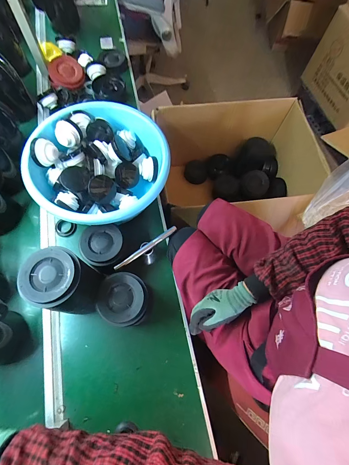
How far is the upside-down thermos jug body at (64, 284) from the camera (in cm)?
52.4
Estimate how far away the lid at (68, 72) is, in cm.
77.4
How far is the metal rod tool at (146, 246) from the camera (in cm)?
60.5
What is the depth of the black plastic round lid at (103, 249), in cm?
58.6
